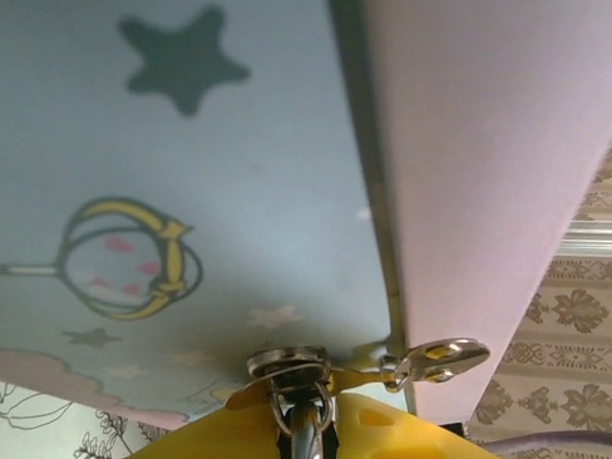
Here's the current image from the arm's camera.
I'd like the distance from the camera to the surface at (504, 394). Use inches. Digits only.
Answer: 26.1
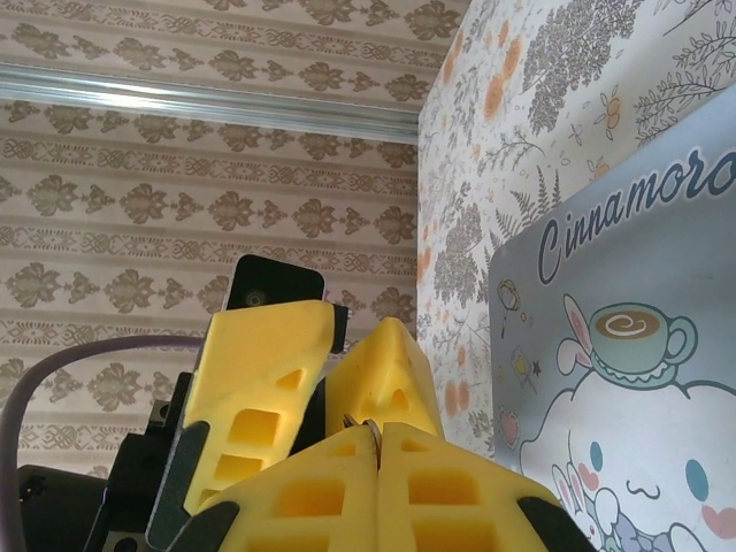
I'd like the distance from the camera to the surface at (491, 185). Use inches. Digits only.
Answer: 16.1
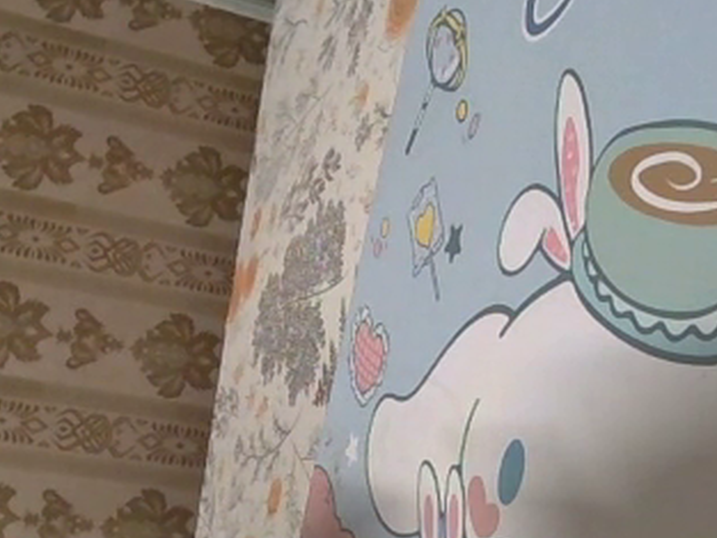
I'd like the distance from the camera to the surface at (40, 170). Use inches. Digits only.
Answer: 27.6
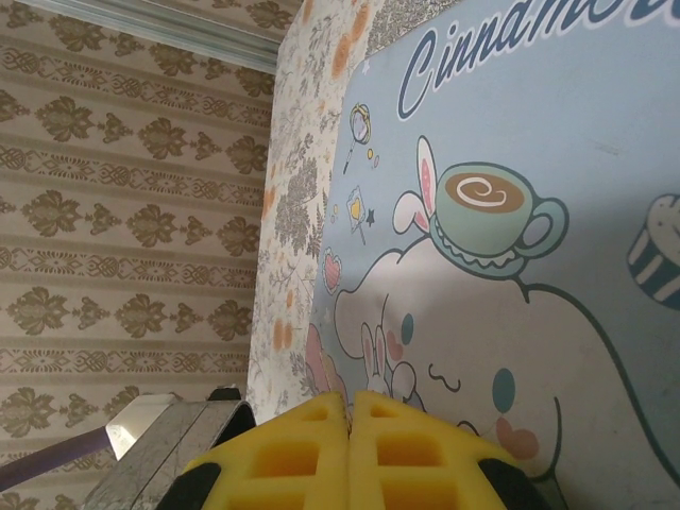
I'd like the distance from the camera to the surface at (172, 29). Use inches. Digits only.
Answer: 25.8
